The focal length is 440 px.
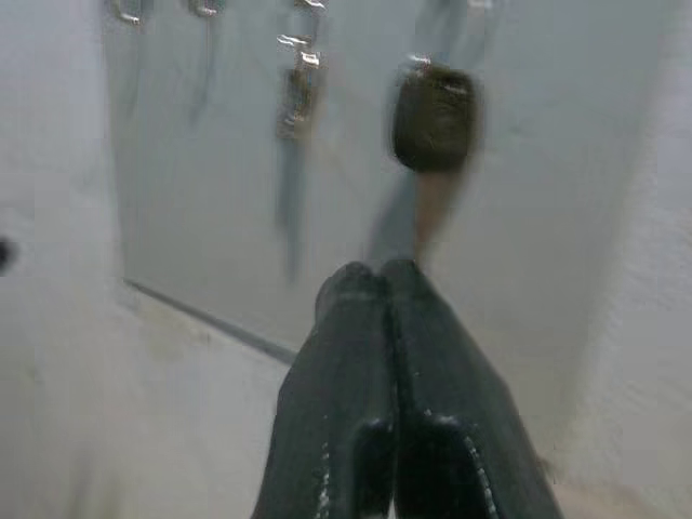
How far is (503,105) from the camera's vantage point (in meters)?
0.148

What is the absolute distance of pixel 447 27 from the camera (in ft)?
0.501

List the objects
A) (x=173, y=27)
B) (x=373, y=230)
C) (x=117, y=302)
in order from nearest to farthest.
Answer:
(x=373, y=230), (x=173, y=27), (x=117, y=302)

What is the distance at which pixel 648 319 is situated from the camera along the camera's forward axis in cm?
14.4

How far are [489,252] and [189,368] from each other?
9.04 inches

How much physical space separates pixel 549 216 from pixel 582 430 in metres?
0.083

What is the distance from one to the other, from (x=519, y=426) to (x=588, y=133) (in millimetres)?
114

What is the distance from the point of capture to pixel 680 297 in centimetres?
13.7

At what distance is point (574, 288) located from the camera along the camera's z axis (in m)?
0.152

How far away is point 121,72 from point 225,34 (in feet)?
0.324

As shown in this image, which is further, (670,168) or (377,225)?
(377,225)

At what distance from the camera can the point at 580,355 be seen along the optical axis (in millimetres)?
157

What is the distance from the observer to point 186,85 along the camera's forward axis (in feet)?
0.775

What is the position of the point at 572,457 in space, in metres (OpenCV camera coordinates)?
(0.089, 0.078, 0.169)

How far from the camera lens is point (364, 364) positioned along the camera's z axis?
0.204ft

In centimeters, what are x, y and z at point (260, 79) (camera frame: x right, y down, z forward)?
(-3.9, -8.4, 20.5)

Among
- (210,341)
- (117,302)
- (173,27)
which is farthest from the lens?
(117,302)

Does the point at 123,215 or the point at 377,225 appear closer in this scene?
the point at 377,225

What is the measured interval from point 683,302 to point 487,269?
6.1 cm

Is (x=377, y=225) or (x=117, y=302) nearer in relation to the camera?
(x=377, y=225)

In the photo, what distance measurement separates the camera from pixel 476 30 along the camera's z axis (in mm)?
148

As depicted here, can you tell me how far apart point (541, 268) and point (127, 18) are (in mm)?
260

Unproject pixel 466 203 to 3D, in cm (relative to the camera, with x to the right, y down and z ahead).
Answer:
(4.6, -2.0, 16.2)
